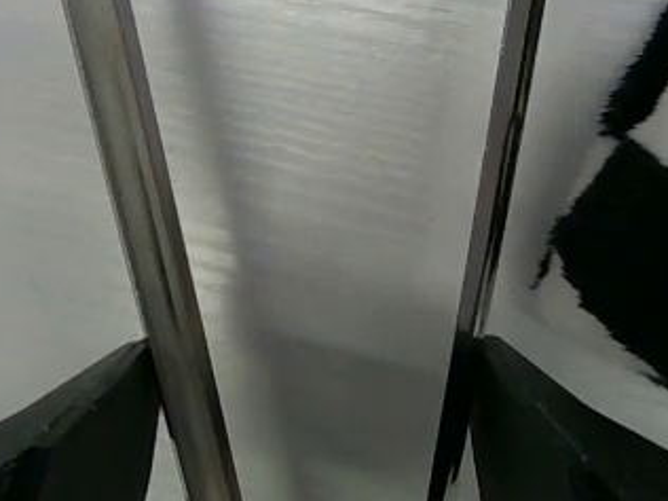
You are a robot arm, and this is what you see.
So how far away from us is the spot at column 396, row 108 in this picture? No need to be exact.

Somewhere near 15 centimetres.

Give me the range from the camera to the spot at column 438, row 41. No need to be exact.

Roughly 15 centimetres.

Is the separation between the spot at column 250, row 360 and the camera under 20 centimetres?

Yes

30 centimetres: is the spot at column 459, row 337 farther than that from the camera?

No

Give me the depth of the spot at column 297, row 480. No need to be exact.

Close to 17 centimetres.

